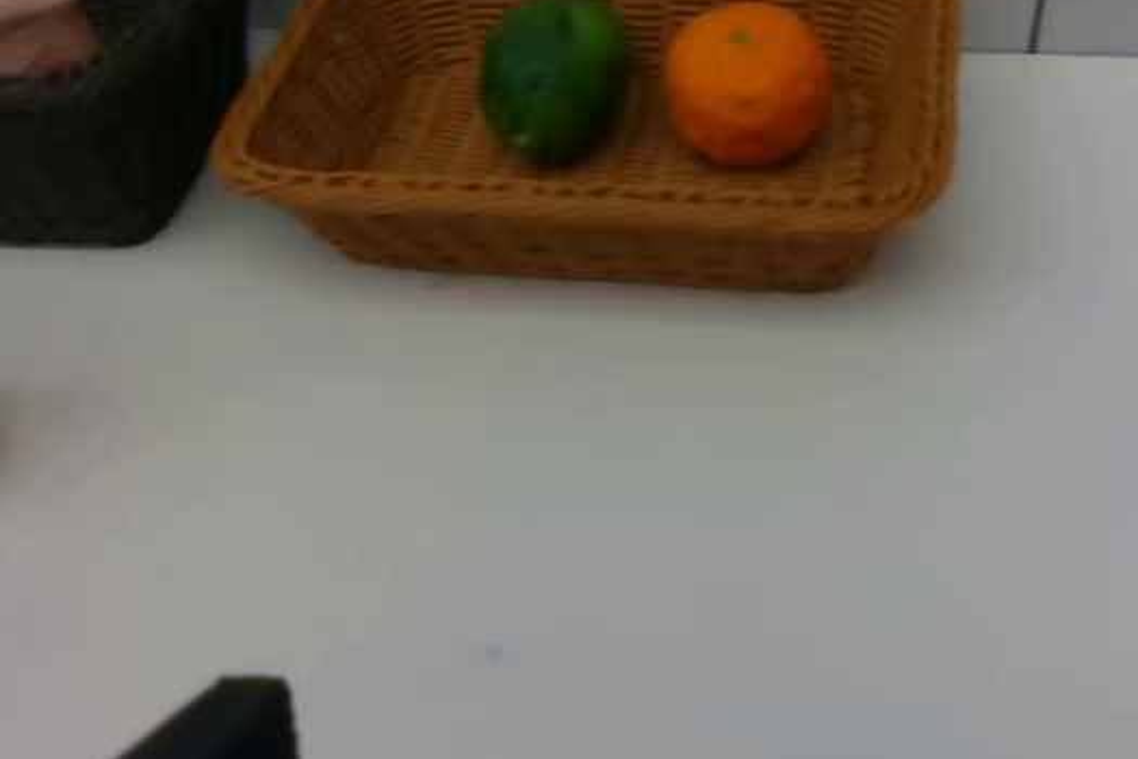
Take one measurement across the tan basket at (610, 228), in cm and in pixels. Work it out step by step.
Actual size ~ 29.9 cm
Edges: (236, 102), (956, 123)
Size in pixels = sqrt((956 - 236)**2 + (123 - 102)**2) = 720 px
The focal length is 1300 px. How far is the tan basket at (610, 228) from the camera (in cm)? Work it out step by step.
Depth = focal length * actual size / size in pixels = 1300 * 29.9 / 720 = 54.0 cm
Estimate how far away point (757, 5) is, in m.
0.582
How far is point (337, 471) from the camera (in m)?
0.504
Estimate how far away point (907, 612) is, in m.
0.443
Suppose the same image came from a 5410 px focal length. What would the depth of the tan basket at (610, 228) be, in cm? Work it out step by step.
Depth = focal length * actual size / size in pixels = 5410 * 29.9 / 720 = 224.7 cm
